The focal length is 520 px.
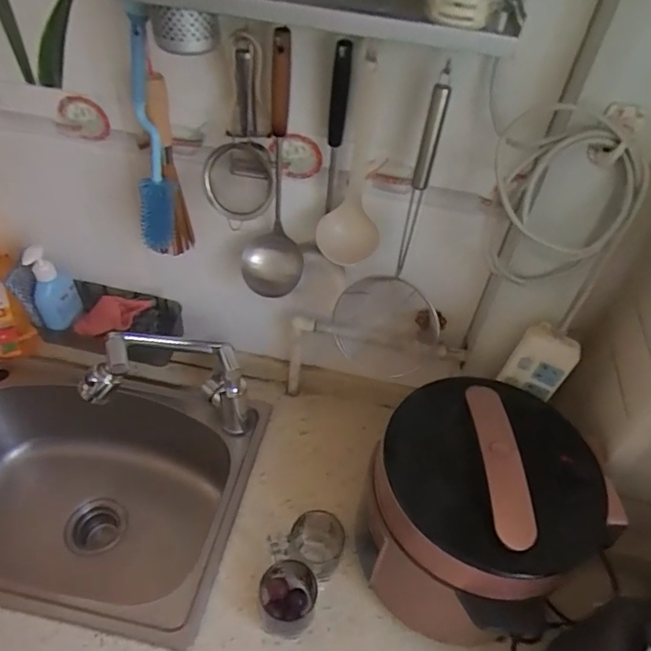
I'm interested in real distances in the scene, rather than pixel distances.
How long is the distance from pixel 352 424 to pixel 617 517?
1.432 ft

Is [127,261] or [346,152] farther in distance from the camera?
[127,261]

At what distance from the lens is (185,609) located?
2.329 feet

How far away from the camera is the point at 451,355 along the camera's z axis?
0.853 meters

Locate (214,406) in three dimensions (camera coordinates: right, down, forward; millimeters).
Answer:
(-199, 144, 937)

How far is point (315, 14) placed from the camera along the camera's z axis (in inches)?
18.23

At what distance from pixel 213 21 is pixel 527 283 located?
478mm

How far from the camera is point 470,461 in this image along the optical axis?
0.779 m

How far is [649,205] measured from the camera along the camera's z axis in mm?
677

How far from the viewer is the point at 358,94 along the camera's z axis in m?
0.607

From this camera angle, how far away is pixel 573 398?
33.31 inches

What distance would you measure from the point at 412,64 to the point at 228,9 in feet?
0.683

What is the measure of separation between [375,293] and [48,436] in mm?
696

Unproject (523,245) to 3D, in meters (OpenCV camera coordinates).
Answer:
(0.245, -0.099, 0.651)

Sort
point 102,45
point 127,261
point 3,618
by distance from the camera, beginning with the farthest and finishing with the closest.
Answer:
point 127,261 > point 3,618 > point 102,45

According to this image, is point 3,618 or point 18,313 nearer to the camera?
point 3,618

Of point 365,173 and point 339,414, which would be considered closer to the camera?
point 365,173

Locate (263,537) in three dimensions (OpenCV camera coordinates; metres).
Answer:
(-0.092, 0.315, 0.780)

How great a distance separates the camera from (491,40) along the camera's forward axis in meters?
0.466

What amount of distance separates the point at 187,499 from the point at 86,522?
0.185 metres

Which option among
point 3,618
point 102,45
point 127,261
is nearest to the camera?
point 102,45

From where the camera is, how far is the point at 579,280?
0.661 m
